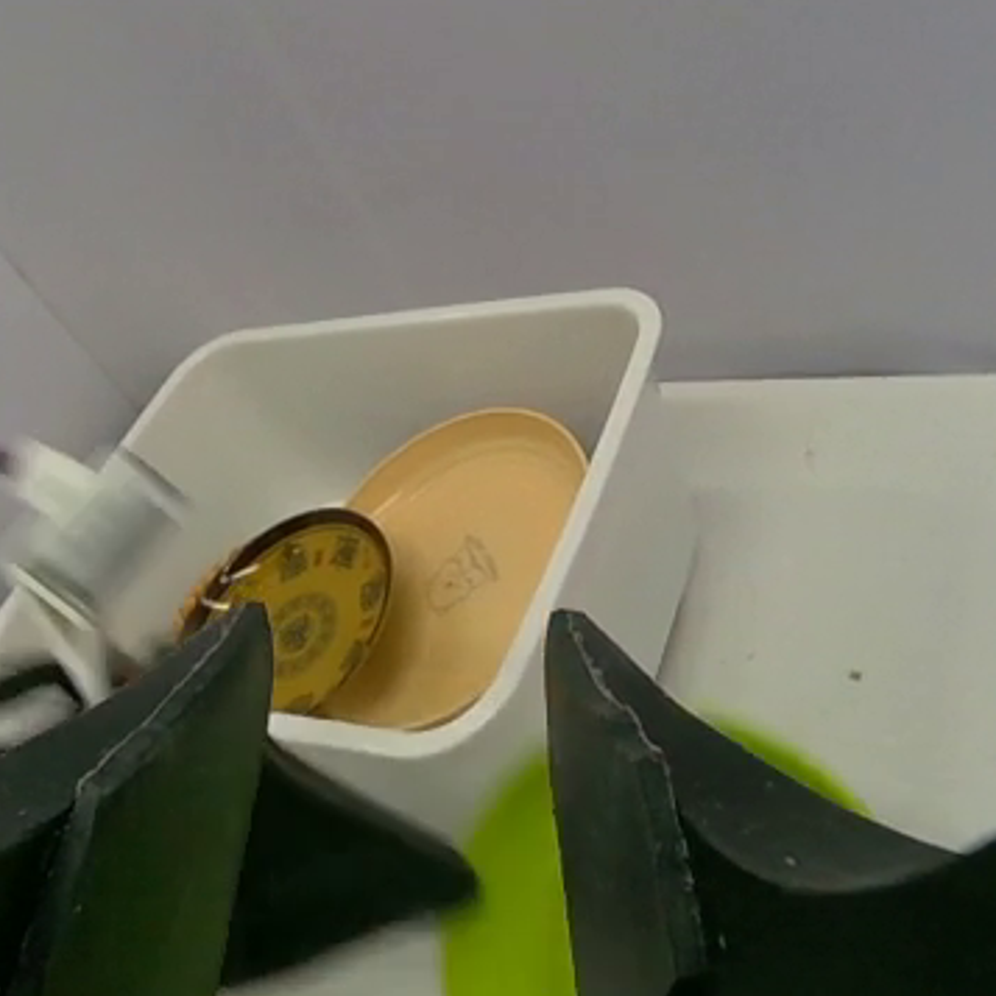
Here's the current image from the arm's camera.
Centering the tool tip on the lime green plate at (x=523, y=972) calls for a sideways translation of 2.7 centimeters right.
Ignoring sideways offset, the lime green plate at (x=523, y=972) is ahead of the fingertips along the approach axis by 1.9 centimeters.
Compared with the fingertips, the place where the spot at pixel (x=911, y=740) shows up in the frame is lower.
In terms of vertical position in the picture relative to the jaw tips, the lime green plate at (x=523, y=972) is further down.
